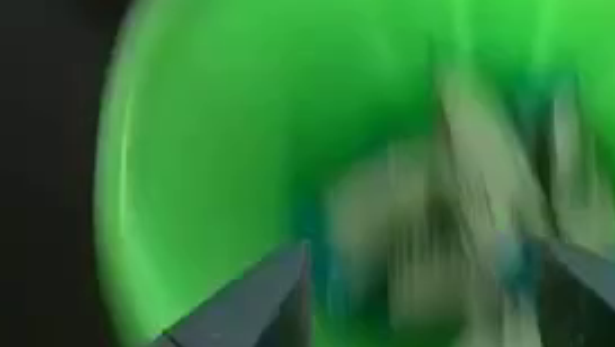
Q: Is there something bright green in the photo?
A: Yes, there is something bright green in the photo.
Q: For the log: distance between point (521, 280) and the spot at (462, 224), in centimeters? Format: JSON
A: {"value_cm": 2.6}
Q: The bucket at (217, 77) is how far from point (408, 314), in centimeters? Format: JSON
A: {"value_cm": 10.1}
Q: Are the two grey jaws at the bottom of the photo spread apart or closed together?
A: The jaws are spread apart.
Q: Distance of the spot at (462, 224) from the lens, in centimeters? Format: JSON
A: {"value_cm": 24.3}
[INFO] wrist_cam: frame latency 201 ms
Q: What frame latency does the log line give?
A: 201 ms
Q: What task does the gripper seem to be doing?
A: Reaching for items in a container
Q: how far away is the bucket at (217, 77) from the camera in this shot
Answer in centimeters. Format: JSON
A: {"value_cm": 19.9}
